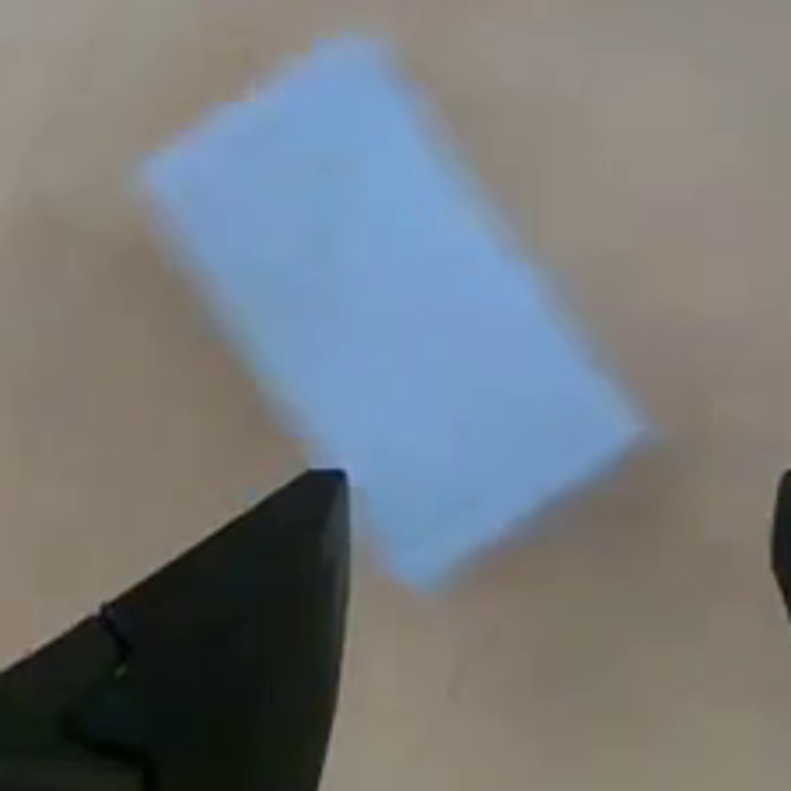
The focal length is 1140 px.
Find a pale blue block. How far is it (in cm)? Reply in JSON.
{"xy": [435, 383], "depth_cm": 14.4}
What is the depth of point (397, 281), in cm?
14.4
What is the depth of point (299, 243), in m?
0.15
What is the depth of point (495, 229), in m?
0.15
